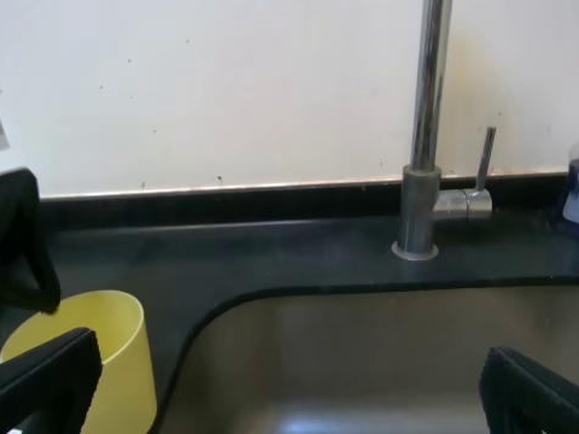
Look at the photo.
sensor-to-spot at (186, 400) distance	27.4 centimetres.
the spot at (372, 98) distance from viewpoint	47.9 centimetres.
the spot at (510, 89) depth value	46.8 centimetres.
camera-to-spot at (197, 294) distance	35.9 centimetres.
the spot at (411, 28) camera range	44.7 centimetres.
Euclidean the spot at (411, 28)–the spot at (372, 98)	8.7 centimetres.
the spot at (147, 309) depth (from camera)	34.4 centimetres.
